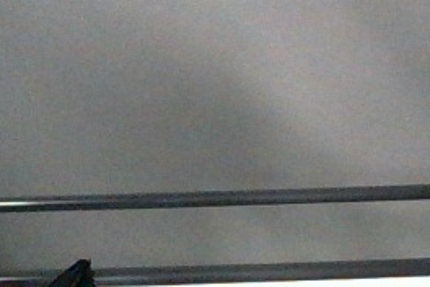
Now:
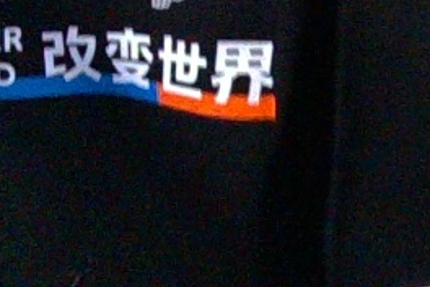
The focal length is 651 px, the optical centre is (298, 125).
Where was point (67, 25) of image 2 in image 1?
moved
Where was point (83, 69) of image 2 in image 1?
moved
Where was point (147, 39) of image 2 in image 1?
moved
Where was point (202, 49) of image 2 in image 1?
moved
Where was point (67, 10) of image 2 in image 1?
moved
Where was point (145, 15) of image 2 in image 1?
moved
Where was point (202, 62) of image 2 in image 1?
moved
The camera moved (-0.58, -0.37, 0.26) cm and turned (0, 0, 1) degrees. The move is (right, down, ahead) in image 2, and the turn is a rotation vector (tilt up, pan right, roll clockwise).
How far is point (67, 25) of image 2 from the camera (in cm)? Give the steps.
In image 1: it moved, so can't triangulate
Depth by eye ≈ 32.6 cm
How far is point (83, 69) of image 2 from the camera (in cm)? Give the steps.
In image 1: it moved, so can't triangulate
Depth by eye ≈ 33.4 cm
